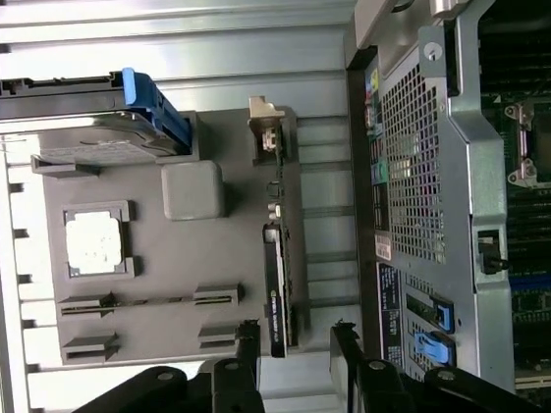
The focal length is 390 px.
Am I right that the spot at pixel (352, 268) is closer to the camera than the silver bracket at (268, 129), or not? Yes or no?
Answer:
no
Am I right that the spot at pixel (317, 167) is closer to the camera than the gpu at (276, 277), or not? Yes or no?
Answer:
no
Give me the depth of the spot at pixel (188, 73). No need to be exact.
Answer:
~34cm
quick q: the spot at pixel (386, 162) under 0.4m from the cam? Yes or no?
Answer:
yes
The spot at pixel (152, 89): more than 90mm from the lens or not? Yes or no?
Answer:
yes
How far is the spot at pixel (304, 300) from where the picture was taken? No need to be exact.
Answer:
~33cm
